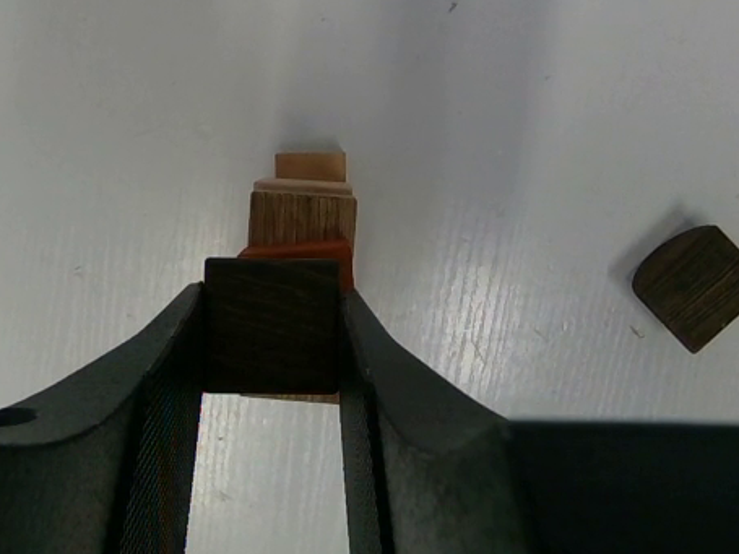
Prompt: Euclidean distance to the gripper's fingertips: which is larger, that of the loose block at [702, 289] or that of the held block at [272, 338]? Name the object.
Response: the loose block

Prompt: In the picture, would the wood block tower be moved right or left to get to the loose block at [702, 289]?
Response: right

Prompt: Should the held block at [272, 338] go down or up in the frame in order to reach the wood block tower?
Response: up

